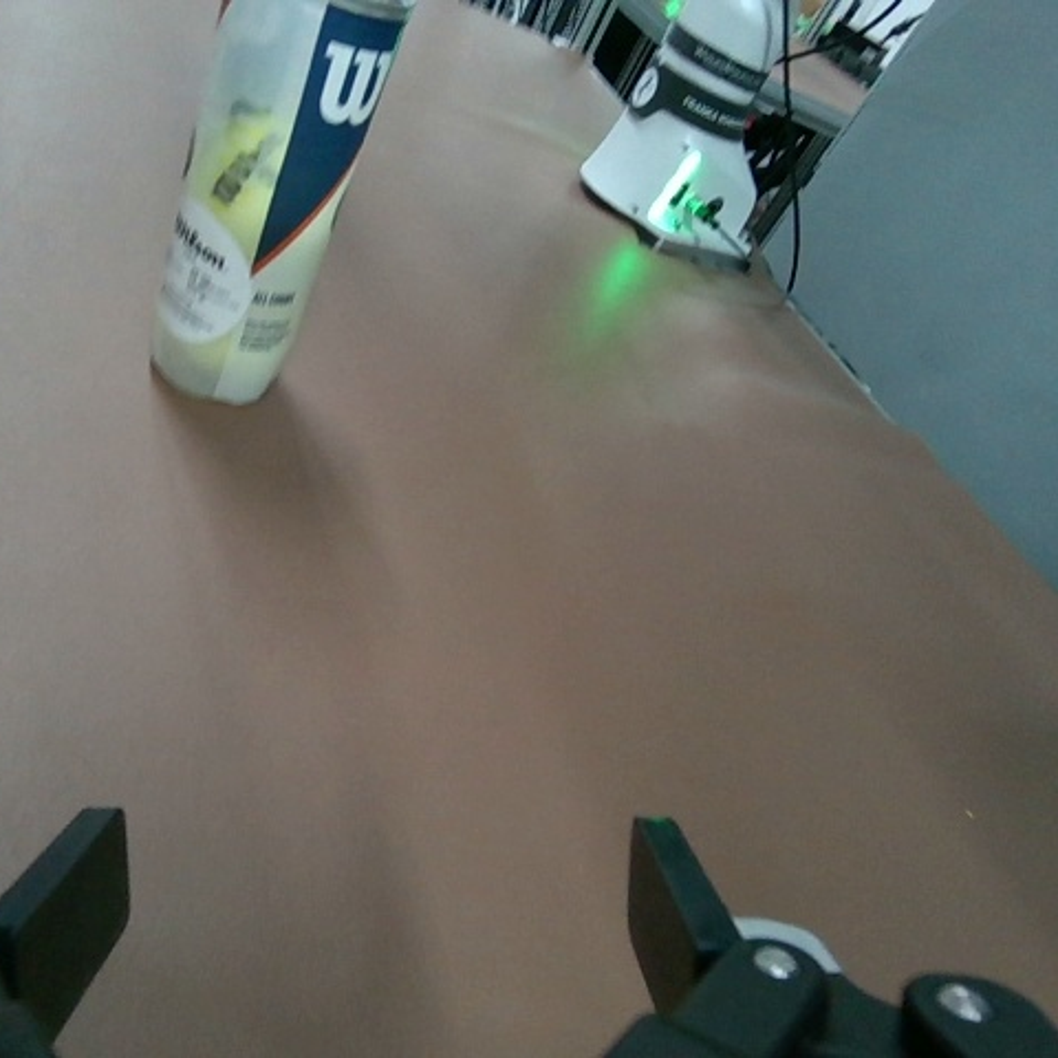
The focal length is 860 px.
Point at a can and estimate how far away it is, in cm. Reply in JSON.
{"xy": [261, 199], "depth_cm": 37.8}
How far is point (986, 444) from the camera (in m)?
0.775
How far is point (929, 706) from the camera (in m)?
0.526
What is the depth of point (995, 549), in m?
0.723
